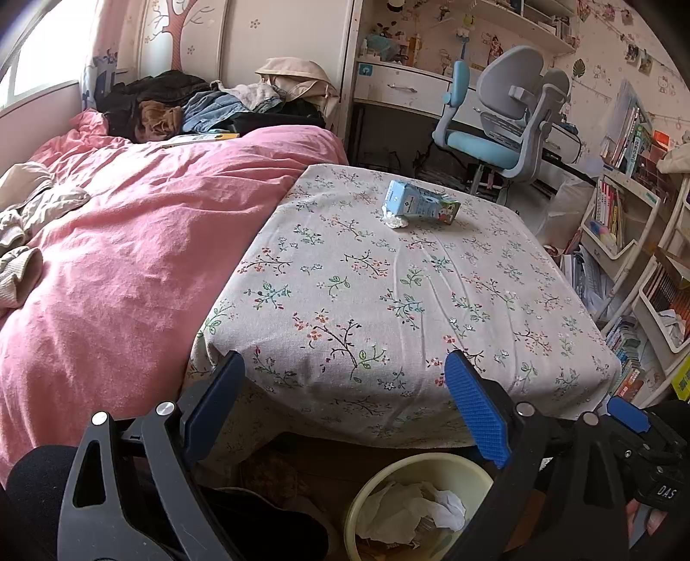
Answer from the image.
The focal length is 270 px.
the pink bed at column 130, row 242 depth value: 23.9cm
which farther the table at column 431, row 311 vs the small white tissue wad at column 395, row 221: the small white tissue wad
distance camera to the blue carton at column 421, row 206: 38.3cm
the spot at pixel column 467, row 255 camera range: 36.4cm
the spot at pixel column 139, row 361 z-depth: 17.0cm
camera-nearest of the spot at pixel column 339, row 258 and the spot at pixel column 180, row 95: the spot at pixel column 339, row 258
